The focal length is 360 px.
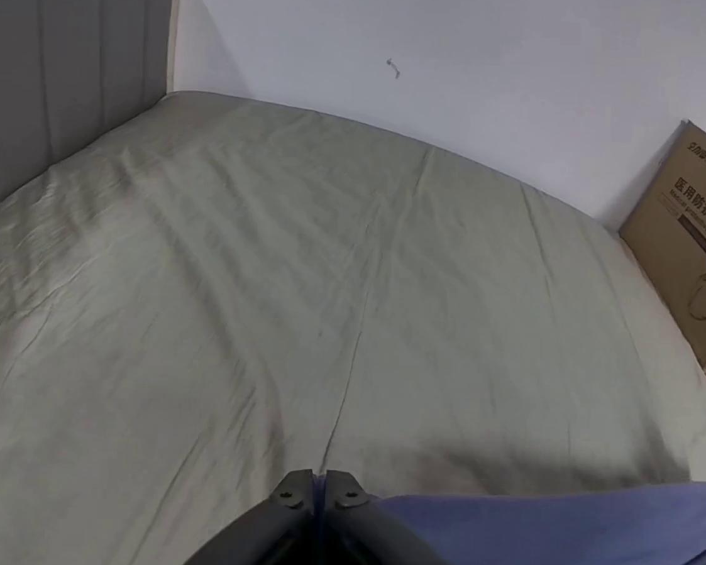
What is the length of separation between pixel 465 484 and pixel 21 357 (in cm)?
41.0

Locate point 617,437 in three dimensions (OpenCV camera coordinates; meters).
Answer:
(0.353, 0.188, 0.356)

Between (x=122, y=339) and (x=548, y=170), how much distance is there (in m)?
1.136

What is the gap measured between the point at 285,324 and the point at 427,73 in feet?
2.679

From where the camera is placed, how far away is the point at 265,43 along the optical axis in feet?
2.594

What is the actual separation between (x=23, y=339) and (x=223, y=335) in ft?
0.653

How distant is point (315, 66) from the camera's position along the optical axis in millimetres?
836

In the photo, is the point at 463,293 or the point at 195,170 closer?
the point at 463,293

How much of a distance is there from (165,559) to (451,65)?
1.063 m

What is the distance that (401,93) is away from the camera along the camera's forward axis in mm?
873

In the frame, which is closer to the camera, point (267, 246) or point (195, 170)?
point (267, 246)

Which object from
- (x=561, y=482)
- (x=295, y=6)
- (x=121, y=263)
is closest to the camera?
(x=561, y=482)

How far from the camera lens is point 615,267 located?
772 mm

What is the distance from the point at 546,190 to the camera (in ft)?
3.323

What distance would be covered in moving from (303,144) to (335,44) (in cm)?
36.1

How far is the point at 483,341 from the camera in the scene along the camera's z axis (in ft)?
1.324

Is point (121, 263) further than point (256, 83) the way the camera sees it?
No

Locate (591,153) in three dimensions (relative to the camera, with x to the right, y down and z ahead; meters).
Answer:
(0.736, -0.410, 0.911)

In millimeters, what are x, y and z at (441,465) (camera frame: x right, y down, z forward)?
(79, 154, 274)

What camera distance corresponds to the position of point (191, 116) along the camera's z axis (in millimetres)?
688

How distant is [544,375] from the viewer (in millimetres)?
395

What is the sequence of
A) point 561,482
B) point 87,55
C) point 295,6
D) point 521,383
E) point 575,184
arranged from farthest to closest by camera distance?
point 575,184 > point 295,6 > point 87,55 > point 521,383 > point 561,482

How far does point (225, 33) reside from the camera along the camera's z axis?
2.516ft
